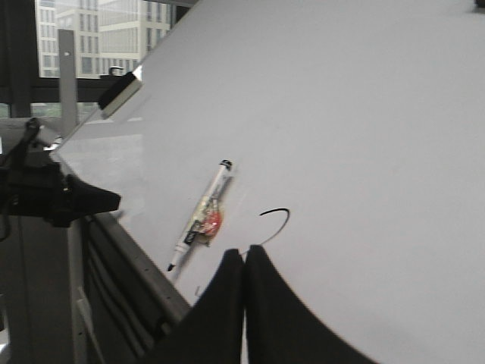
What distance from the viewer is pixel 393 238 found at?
285mm

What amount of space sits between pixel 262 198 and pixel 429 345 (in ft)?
0.68

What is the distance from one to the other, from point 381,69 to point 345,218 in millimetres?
186

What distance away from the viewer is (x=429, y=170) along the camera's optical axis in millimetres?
301

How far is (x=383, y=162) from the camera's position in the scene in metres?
0.33

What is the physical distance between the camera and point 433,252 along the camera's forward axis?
0.26 m

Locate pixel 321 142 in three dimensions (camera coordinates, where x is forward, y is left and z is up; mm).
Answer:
(396, -81, 34)

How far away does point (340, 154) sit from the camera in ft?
1.21

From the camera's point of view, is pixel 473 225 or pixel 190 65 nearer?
pixel 473 225

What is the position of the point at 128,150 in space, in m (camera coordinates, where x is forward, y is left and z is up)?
(0.685, 0.215, 0.043)

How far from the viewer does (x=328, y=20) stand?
21.22 inches

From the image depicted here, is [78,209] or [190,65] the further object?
[190,65]

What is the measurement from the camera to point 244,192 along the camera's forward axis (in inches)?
16.57

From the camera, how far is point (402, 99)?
1.194ft

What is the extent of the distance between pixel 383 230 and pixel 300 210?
0.279ft

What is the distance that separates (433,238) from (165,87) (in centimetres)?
62.5

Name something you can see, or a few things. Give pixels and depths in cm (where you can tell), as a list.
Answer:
- eraser (118, 92)
- marker (202, 216): 40.4 cm

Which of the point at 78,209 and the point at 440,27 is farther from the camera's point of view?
the point at 78,209
